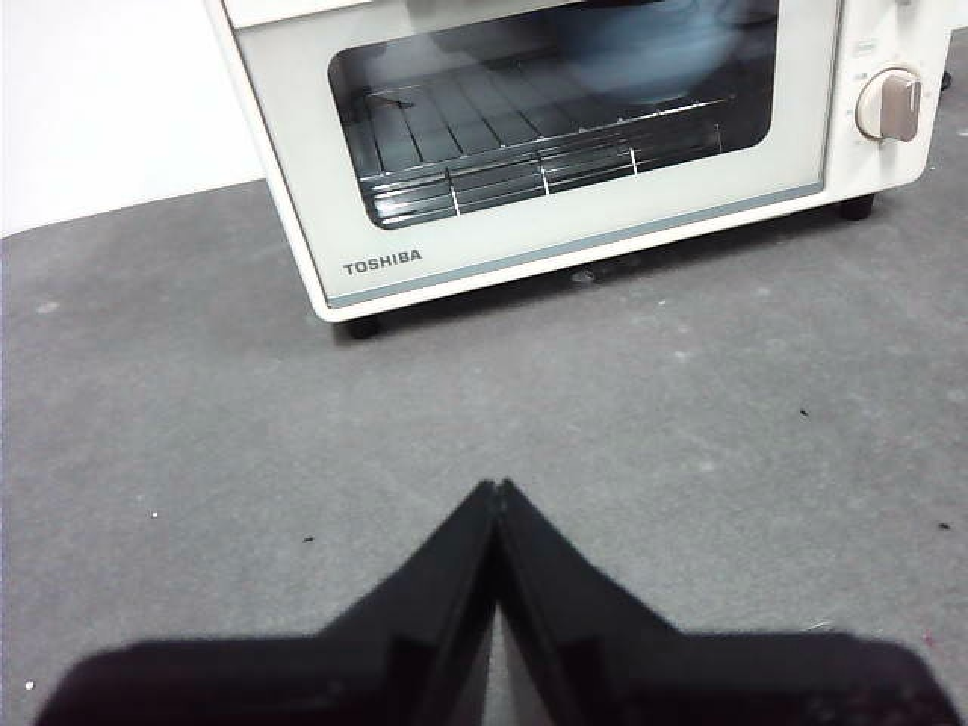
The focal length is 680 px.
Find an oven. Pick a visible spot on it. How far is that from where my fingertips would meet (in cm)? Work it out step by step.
Where the fingertips would meet: at (500, 528), depth ≈ 12.3 cm
Oven: at (525, 135), depth ≈ 34.5 cm
Forward = object depth − fingertip depth = 34.5 − 12.3 = 22.2 cm
Right of the fingertips ≈ 1.4 cm
Down from the fingertips ≈ -14.5 cm
Straight-line distance = √(forward² + right² + down²) = √(22.2² + 1.4² + (-14.5)²) = 26.6 cm
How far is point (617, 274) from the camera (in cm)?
41.9
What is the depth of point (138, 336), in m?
0.448
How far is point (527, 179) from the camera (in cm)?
35.8
